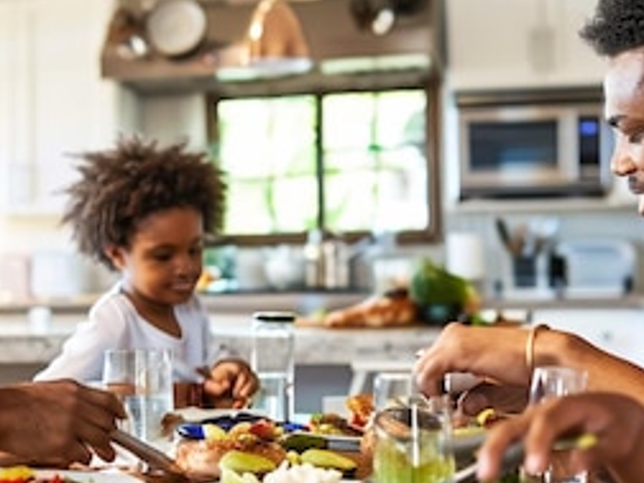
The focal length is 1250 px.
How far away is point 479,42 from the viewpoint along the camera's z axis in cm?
646

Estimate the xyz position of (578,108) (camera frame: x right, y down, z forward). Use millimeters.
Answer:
(1252, -649, 6335)

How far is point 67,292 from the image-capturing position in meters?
6.84

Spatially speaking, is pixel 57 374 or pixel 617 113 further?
pixel 57 374

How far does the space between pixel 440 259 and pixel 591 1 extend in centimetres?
155

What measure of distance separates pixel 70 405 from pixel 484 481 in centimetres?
67

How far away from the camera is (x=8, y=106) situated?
7007mm

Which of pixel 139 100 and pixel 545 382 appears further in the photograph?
pixel 139 100

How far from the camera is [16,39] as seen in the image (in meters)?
6.95

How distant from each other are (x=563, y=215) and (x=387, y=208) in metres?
0.94

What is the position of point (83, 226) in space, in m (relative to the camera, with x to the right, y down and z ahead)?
(-0.67, -0.04, 3.46)

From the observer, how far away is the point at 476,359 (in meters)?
1.73

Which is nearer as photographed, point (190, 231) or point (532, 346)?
point (532, 346)

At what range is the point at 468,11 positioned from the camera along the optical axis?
21.2 ft

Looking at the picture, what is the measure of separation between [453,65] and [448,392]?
15.2 ft

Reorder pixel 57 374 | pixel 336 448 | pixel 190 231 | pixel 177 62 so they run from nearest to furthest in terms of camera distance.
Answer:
pixel 336 448
pixel 57 374
pixel 190 231
pixel 177 62

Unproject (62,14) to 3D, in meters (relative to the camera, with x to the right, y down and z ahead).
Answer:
(-1.44, -1.26, 6.89)

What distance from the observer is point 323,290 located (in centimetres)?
651

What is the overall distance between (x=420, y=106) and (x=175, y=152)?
354 cm

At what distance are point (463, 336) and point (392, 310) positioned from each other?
2284 millimetres

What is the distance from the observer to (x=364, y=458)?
1.75m

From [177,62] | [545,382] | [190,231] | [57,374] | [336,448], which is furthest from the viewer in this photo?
[177,62]

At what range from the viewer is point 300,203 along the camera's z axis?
23.4 feet
